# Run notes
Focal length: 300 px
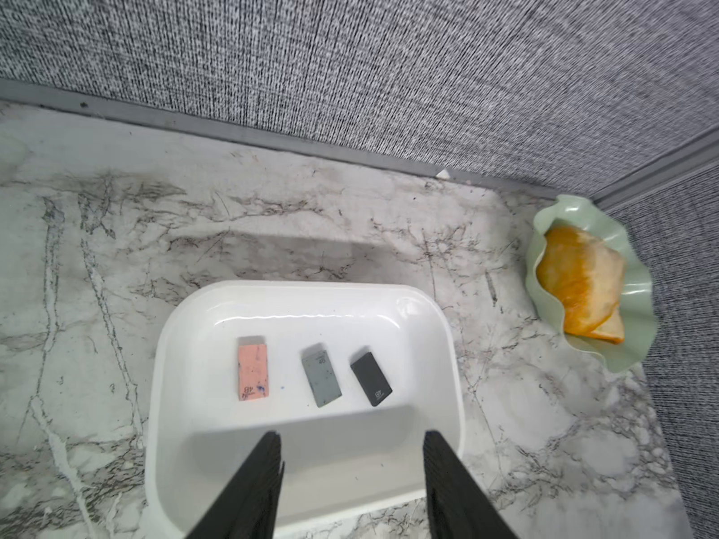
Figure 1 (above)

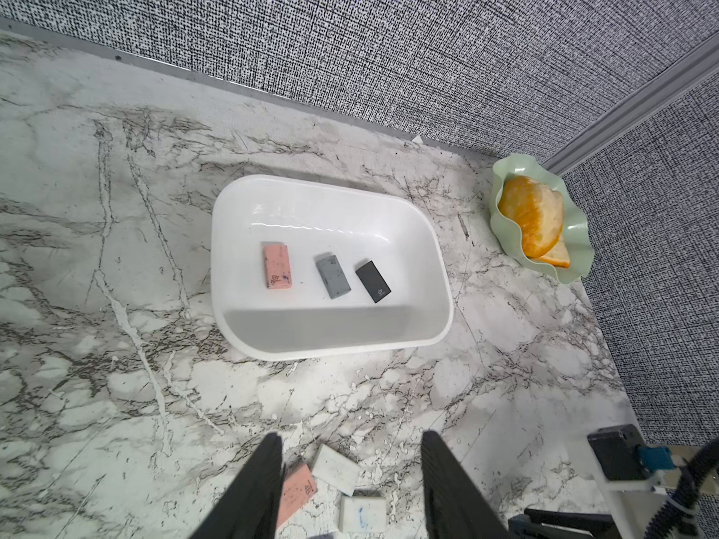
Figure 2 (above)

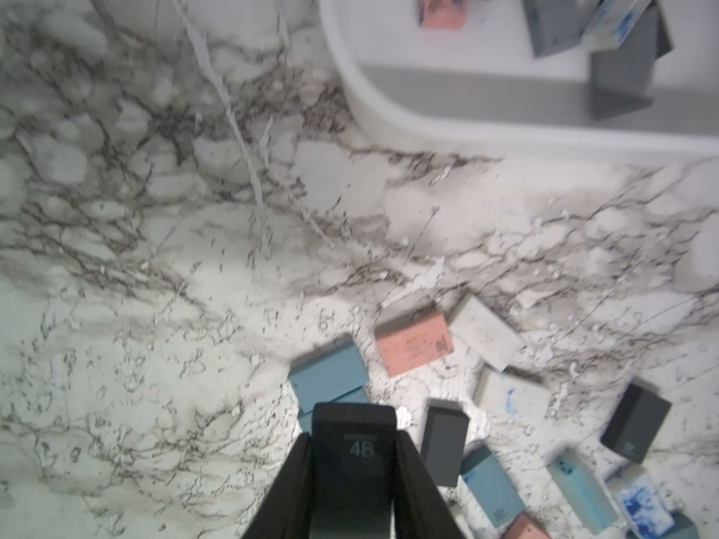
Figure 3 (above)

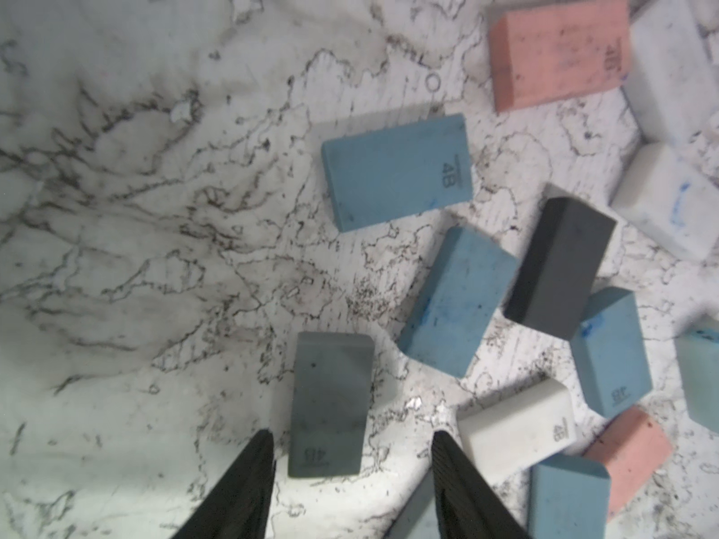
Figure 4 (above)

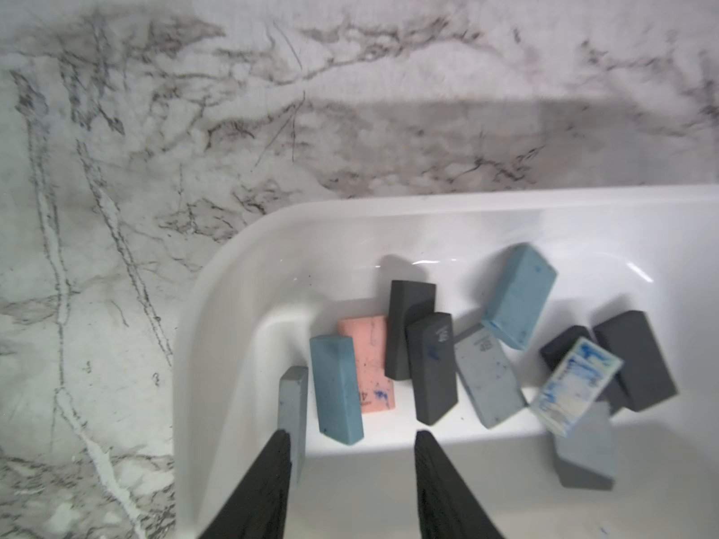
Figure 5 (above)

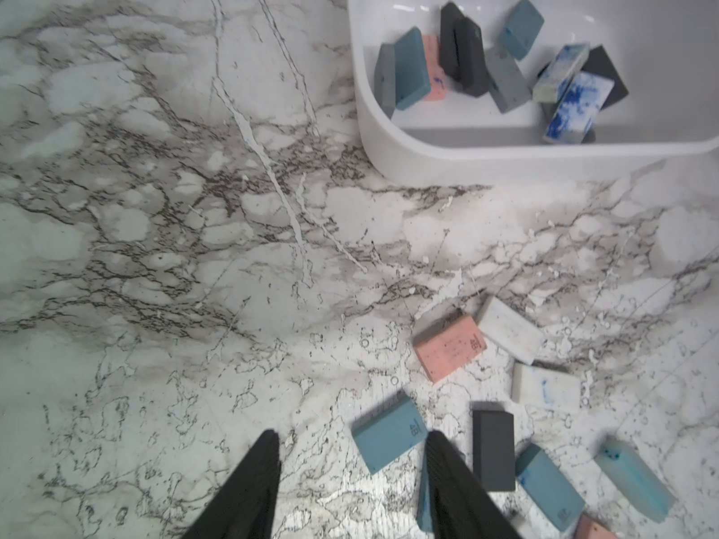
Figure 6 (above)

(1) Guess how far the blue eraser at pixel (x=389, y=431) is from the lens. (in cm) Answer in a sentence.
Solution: The z-distance from the camera to the blue eraser at pixel (x=389, y=431) is 18.6 cm.
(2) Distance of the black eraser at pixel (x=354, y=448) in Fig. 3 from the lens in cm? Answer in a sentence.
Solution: The z-distance from the camera to the black eraser at pixel (x=354, y=448) in Fig. 3 is 7.9 cm.
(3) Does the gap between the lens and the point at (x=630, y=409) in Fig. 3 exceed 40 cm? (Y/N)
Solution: N.
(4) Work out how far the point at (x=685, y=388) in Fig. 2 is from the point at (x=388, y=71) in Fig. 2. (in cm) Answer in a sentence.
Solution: Measured point to point, the point at (x=685, y=388) in Fig. 2 and the point at (x=388, y=71) in Fig. 2 are 69.0 cm apart.
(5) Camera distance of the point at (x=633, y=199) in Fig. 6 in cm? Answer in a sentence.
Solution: The photo places the point at (x=633, y=199) in Fig. 6 at a depth of 24.6 cm.
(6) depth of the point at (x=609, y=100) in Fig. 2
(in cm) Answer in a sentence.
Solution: The estimated depth of the point at (x=609, y=100) in Fig. 2 from the camera is 57.8 cm.
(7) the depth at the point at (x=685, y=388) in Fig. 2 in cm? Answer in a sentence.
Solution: Seen from the camera, the point at (x=685, y=388) in Fig. 2 lies at a depth of 53.1 cm.
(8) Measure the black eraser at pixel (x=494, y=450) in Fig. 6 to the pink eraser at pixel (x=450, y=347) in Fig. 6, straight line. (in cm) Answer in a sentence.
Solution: The pink eraser at pixel (x=450, y=347) in Fig. 6 lies at a distance from the black eraser at pixel (x=494, y=450) in Fig. 6 of about 6.6 cm.
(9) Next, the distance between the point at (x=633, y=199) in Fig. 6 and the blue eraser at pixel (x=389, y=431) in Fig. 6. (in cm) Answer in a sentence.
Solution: The segment joining the point at (x=633, y=199) in Fig. 6 and the blue eraser at pixel (x=389, y=431) in Fig. 6 has a length of 25.1 cm.
